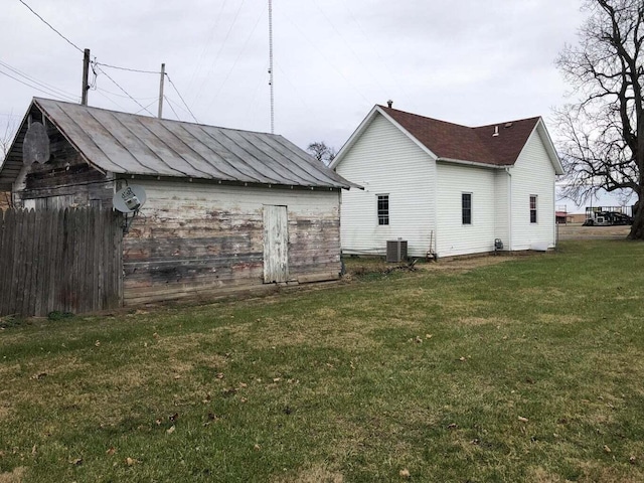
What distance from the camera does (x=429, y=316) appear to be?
29.5 ft

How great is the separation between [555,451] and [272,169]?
10.9 m

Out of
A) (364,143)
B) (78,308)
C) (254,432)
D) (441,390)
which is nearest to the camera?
(254,432)

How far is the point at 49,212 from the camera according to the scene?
954 centimetres

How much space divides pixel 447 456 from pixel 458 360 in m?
2.54

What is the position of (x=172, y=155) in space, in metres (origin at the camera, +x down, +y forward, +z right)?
(-2.02, 11.94, -3.50)

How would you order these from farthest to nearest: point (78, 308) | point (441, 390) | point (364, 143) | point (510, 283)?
point (364, 143), point (510, 283), point (78, 308), point (441, 390)

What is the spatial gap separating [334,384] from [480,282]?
8901 millimetres

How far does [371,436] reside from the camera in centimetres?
411

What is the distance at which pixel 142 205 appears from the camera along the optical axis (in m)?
10.6

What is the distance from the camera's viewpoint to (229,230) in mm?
12250

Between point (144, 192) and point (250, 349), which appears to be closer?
point (250, 349)

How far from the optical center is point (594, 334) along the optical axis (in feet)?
24.3

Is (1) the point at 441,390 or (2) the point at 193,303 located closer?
(1) the point at 441,390

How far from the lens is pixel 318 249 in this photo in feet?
47.3

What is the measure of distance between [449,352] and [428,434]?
8.30 feet

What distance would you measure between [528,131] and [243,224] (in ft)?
56.1

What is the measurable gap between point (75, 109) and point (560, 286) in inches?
494

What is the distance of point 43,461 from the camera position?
12.2 feet

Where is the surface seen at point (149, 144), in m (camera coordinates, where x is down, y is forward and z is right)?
(-2.30, 12.06, -4.08)

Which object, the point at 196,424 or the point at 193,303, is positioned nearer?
the point at 196,424

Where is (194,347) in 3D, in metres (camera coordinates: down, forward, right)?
(1.45, 6.97, -1.74)

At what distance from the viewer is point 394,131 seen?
21.3m
